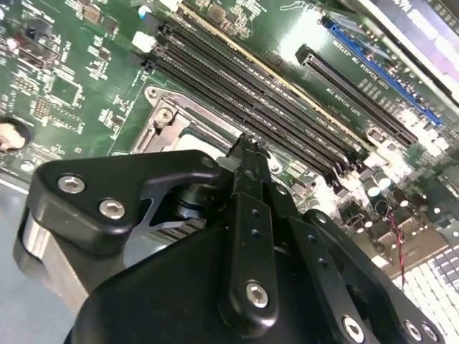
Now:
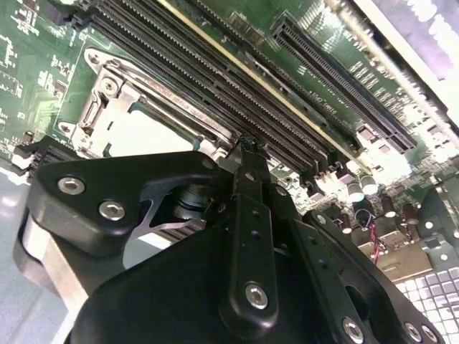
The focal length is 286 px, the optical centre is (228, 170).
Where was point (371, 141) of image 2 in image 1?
[380, 142]
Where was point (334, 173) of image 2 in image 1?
[355, 170]
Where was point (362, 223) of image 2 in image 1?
[382, 213]
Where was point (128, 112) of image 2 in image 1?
[179, 136]
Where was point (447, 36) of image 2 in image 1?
[446, 46]
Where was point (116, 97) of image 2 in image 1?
[169, 125]
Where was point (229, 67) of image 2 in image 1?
[266, 91]
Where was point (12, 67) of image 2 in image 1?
[78, 108]
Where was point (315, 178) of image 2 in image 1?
[340, 177]
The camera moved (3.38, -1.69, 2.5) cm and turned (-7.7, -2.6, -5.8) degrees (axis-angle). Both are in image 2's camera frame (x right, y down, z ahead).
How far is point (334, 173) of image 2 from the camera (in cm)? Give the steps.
Match in image 1: (355, 170)
Lens distortion: small
Without the rotation = (355, 170) rotated by (7.7, 2.6, 5.8) degrees = (373, 145)
Disparity in x = 373 - 334 = 39 px
Pixels from centre = 373 - 228 = 145 px
Depth = (focal length * move right - pixels from centre * move ahead) / disparity = (286 * 3.38 - 145 * 2.5) / 39 = (966.68 - 362.5) / 39 = 604.18 / 39 = 15.5 cm
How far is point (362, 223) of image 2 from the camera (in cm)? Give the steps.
Match in image 1: (382, 213)
Lens distortion: small
Without the rotation = (382, 213) rotated by (7.7, 2.6, 5.8) degrees = (393, 191)
Disparity in y = 191 - 223 = -32 px
Pixels from centre = 191 - 170 = 21 px
Depth = (focal length * move down - pixels from centre * move ahead) / disparity = (286 * (-1.69) - 21 * 2.5) / (-32) = (-483.34 - 52.5) / (-32) = -535.84 / (-32) = 16.7 cm
